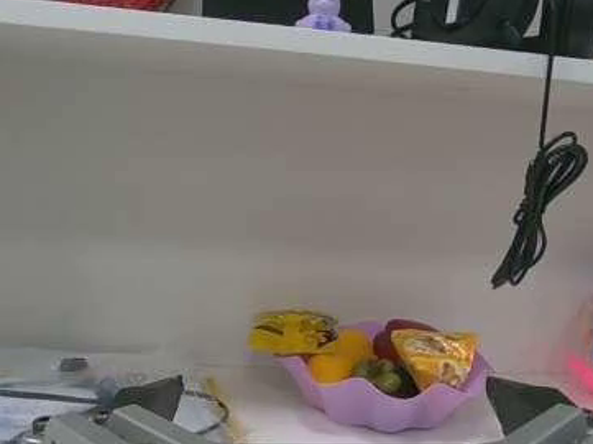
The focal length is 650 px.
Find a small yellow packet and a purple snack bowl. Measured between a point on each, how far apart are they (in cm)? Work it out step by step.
Small yellow packet: pixel (434, 356), depth ~ 59.4 cm
Purple snack bowl: pixel (350, 402), depth ~ 57.5 cm
Difference across the image ~ 8.7 cm
Depth difference = 59.4 - 57.5 = 1.9 cm
Total distance = sqrt(difference across the image**2 + depth difference**2) = sqrt(8.7**2 + 1.9**2) = 8.9 cm
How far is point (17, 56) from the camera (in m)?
0.644
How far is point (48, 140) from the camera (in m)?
0.672
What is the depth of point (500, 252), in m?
0.767
